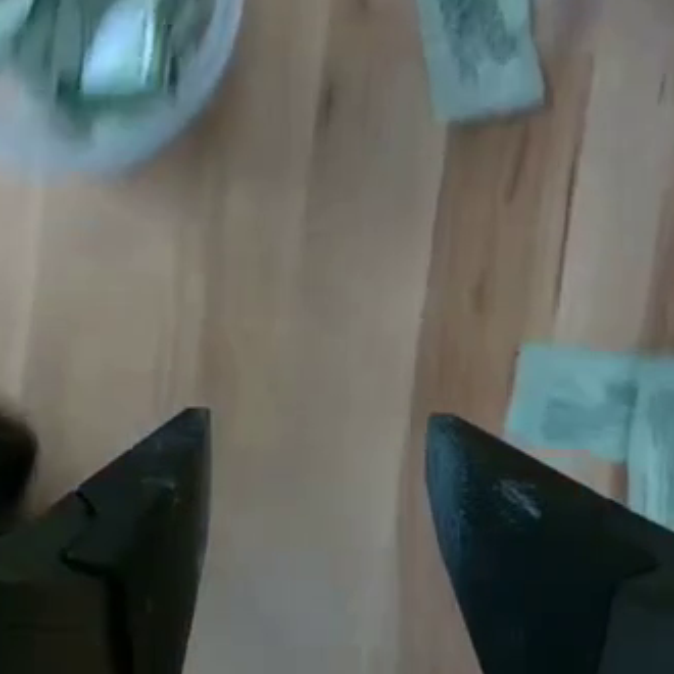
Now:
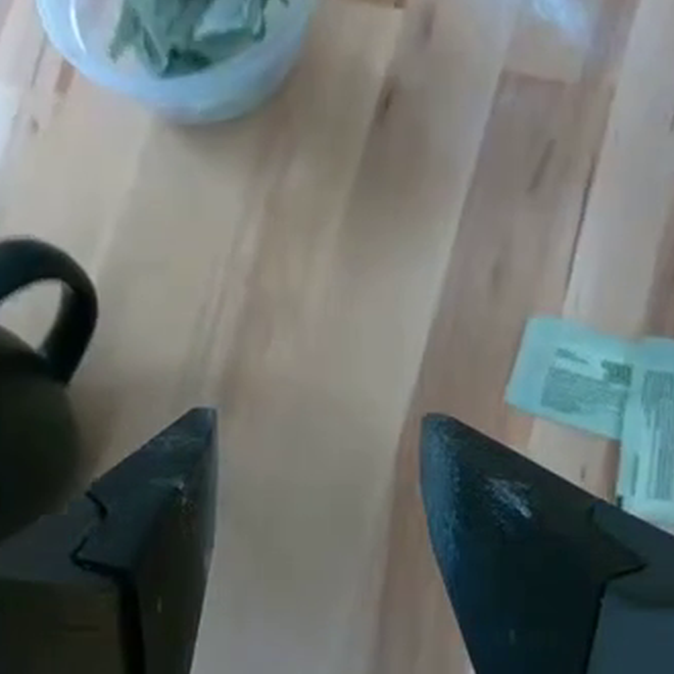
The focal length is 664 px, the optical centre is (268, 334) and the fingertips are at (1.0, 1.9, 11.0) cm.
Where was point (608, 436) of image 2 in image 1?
[614, 459]
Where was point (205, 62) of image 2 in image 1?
[105, 107]
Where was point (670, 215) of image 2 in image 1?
[664, 204]
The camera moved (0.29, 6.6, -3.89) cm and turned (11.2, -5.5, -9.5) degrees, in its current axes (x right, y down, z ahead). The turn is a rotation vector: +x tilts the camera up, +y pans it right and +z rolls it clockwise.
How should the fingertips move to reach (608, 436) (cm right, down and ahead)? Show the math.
Match in image 1: (614, 459)
Lens distortion: small
Without the rotation = (614, 459) rotated by (-11.2, 5.5, 9.5) degrees = (687, 682)
Shift in y = 682 - 436 = 246 px
Pixels from centre = 682 - 334 = 348 px
Depth = (focal length × move down - pixels from centre × move ahead) / shift = (664 × 6.6 - 348 × (-3.89)) / 246 = (4382.4 - (-1353.72)) / 246 = 5736.12 / 246 = 23.3 cm
Right of the camera = (x - centre x) × depth / focal length = (608 - 268) × 23.3 / 664 = 11.9 cm
Down from the camera = (y - centre y) × depth / focal length = (436 - 334) × 23.3 / 664 = 3.6 cm
Offset = (right, down, depth) - fingertips = (11.9, 3.6, 23.3) - (1.0, 1.9, 11.0) = (10.9, 1.7, 12.3) cm
Is that point where the fingertips would close? no
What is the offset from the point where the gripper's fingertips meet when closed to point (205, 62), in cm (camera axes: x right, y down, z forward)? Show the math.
Match in image 1: (105, 107)
Lens distortion: small
Without the rotation = (105, 107) rotated by (-11.2, 5.5, 9.5) degrees = (204, 230)
Shift in y = 230 - 62 = 168 px
Pixels from centre = 230 - 334 = -104 px
Depth = (focal length × move down - pixels from centre × move ahead) / shift = (664 × 6.6 - (-104) × (-3.89)) / 168 = (4382.4 - 404.56) / 168 = 3977.84 / 168 = 23.7 cm
Right of the camera = (x - centre x) × depth / focal length = (205 - 268) × 23.7 / 664 = -2.2 cm
Down from the camera = (y - centre y) × depth / focal length = (62 - 334) × 23.7 / 664 = -9.7 cm
Offset = (right, down, depth) - fingertips = (-2.2, -9.7, 23.7) - (1.0, 1.9, 11.0) = (-3.2, -11.6, 12.7) cm
Is that point where the fingertips would close? no
